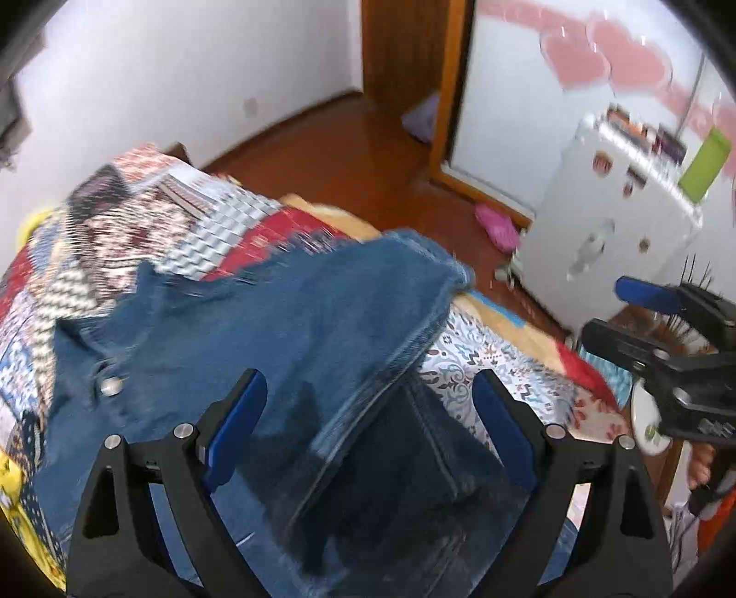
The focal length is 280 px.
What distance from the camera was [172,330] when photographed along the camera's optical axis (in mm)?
212

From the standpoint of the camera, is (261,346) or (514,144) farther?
(514,144)

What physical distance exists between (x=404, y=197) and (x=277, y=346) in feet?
3.360

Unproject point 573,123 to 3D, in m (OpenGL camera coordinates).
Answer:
(0.644, 0.545, -0.586)

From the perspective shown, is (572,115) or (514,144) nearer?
(572,115)

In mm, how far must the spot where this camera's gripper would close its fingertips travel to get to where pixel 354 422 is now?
46

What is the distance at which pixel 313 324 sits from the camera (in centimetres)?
20.1

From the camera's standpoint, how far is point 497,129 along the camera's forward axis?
0.800 meters

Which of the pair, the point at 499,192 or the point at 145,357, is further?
the point at 499,192

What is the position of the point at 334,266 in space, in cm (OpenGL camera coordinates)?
(-3.0, 2.7, -24.5)

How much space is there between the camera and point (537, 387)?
0.196 metres

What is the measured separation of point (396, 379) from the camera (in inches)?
6.87

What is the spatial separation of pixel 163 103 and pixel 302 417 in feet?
4.747

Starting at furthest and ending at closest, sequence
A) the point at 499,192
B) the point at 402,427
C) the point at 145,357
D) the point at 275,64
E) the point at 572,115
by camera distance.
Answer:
1. the point at 275,64
2. the point at 499,192
3. the point at 572,115
4. the point at 145,357
5. the point at 402,427

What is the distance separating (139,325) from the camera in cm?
20.9

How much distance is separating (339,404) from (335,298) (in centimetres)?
8.1

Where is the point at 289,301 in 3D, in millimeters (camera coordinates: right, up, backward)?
(-63, -4, -219)

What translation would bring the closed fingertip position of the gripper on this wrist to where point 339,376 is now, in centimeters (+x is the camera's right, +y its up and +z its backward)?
(-1.9, -1.6, -4.7)

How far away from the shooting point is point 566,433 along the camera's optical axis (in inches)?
2.49

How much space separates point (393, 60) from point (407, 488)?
1.990 meters

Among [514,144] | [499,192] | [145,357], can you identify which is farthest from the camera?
[499,192]

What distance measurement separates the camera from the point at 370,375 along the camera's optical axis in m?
0.177

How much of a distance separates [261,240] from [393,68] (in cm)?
178.3

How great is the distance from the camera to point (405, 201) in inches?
42.79

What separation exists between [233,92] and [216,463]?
163.0cm

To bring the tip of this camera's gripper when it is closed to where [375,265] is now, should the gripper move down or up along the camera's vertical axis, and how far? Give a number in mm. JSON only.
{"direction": "up", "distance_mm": 62}

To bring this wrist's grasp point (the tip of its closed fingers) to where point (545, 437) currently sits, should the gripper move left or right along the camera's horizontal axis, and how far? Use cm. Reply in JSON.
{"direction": "right", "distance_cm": 5.2}
